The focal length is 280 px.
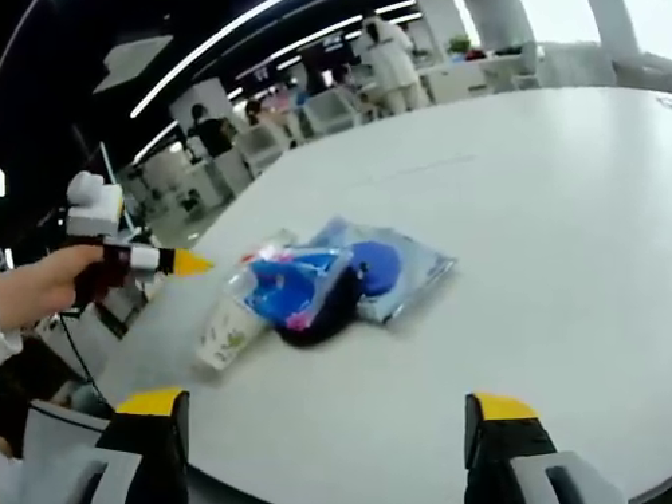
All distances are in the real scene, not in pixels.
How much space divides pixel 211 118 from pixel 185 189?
1.453 metres

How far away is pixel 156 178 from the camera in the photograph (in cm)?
413.2

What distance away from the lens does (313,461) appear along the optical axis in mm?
184

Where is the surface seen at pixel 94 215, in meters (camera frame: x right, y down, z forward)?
(-0.259, -0.043, 0.223)

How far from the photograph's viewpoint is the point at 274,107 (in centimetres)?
299.4

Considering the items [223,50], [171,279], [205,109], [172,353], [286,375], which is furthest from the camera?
[223,50]

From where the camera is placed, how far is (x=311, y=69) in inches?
112.10

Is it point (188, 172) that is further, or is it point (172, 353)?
point (188, 172)

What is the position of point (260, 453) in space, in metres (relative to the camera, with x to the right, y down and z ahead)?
(-0.065, 0.182, 0.202)

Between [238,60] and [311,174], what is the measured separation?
4.677 meters

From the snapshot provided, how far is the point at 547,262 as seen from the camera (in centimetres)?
24.1

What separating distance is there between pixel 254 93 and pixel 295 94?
539 millimetres

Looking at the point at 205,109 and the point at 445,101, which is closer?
the point at 445,101

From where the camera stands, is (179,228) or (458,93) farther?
(179,228)

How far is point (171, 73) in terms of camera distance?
3.282m

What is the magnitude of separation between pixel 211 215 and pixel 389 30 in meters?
3.246

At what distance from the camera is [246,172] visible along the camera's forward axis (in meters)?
3.349

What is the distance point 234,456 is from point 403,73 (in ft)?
9.550

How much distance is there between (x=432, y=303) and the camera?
27.2 centimetres

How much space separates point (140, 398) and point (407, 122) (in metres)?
0.997

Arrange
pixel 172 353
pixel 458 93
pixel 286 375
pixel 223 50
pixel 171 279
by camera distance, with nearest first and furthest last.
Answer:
pixel 286 375, pixel 172 353, pixel 171 279, pixel 458 93, pixel 223 50

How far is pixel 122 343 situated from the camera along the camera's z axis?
46.9 cm

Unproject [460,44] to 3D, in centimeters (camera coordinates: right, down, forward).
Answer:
(158.5, -257.7, 258.1)
